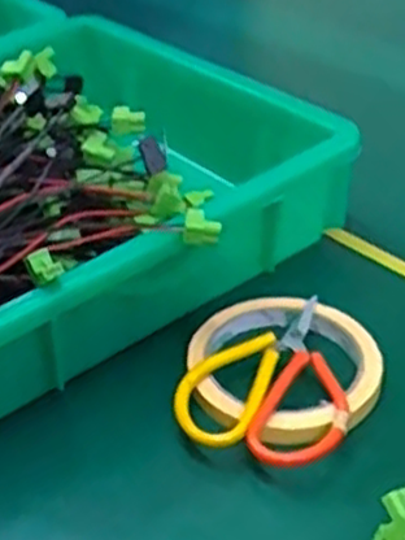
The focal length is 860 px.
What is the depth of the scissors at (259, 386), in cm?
42.8
